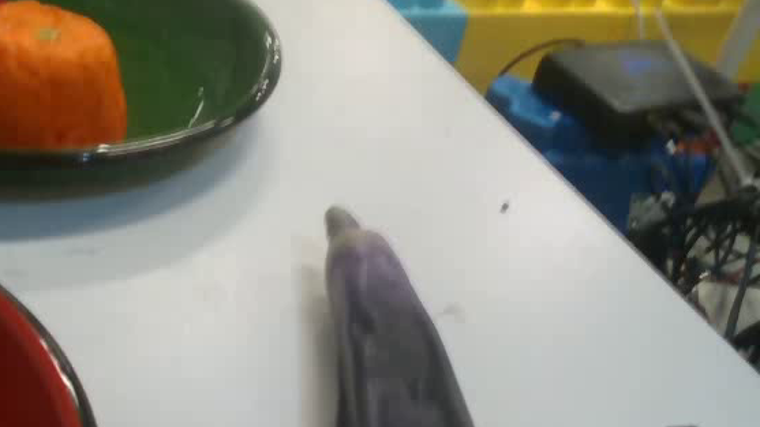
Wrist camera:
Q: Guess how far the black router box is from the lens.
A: 93.7 cm
